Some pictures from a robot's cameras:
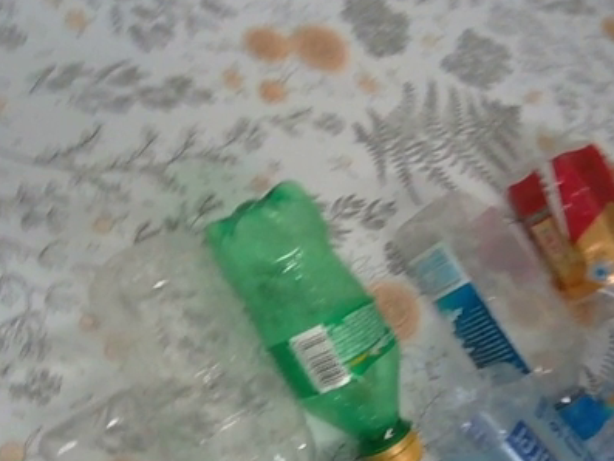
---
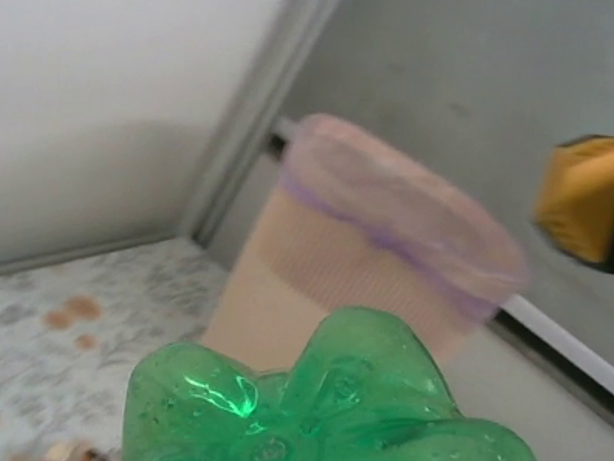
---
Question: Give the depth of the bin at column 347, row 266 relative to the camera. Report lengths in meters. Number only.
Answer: 0.499

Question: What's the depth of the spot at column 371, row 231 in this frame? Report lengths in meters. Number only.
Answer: 0.478

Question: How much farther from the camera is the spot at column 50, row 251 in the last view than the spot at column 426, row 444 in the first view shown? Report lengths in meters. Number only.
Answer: 0.443

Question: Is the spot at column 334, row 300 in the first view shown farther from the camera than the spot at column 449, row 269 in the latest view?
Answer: No

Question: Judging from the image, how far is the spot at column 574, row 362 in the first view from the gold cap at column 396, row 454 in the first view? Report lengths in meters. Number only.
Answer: 0.125

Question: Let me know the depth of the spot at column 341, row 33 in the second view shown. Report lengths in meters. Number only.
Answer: 0.882

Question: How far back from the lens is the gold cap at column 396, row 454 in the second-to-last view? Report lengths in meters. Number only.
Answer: 0.304

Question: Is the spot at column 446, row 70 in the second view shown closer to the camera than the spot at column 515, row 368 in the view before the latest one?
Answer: No

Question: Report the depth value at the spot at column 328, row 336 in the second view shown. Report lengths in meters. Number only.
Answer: 0.082

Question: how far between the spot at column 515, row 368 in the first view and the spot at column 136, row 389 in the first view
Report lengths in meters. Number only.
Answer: 0.201

